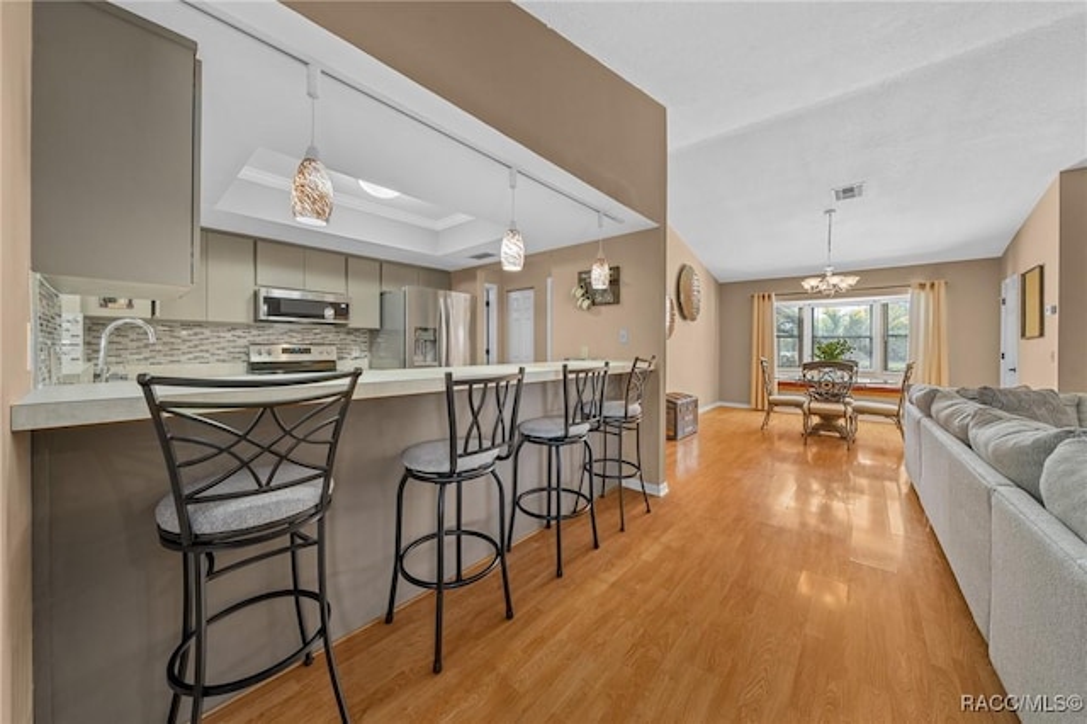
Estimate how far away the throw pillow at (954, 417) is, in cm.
210.9
